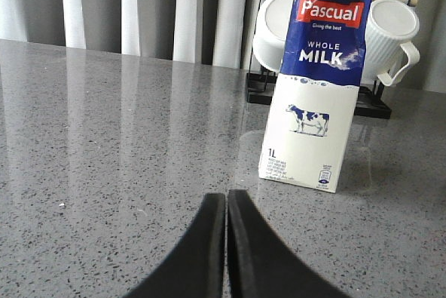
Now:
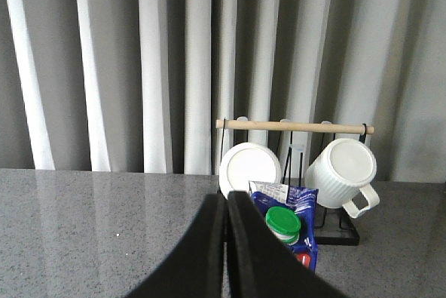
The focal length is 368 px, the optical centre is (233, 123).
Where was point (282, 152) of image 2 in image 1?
hidden
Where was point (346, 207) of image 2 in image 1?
[381, 77]
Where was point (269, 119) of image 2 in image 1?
hidden
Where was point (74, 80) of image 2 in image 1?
out of view
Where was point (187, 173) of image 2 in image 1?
[215, 64]
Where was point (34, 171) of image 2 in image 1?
[65, 48]
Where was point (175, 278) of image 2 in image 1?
on the gripper
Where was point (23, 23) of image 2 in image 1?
out of view
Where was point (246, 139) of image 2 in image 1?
hidden
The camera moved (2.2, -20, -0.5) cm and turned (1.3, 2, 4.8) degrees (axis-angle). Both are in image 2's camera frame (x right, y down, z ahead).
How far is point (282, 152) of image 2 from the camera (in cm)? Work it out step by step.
Same point in image 1: hidden, so can't triangulate
Depth ≈ 73.0 cm
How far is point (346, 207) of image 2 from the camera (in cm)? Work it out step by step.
Same point in image 1: (381, 77)
Lens distortion: small
Corrected for the turn = (381, 77) rotated by (-1.3, -2, -4.8) degrees = (362, 75)
Disparity in y = 75 − 207 = -132 px
Pixels from centre = 75 − 123 = -48 px
Depth = (focal length × move down − pixels from centre × move ahead) ÷ disparity = (368 × (-20) − (-48) × (-0.5)) ÷ (-132) = (-7360 − 24) ÷ (-132) = -7384 ÷ (-132) = 55.9 cm
